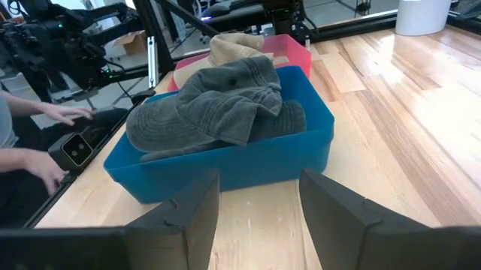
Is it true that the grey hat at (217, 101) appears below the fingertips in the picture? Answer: No
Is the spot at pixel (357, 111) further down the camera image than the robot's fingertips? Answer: No
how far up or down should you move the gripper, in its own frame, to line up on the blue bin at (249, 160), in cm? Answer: 5.5 centimetres down
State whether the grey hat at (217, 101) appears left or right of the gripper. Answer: Left
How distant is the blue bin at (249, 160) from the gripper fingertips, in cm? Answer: 13.9 centimetres
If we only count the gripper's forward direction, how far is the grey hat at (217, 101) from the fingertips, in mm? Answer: 155 millimetres
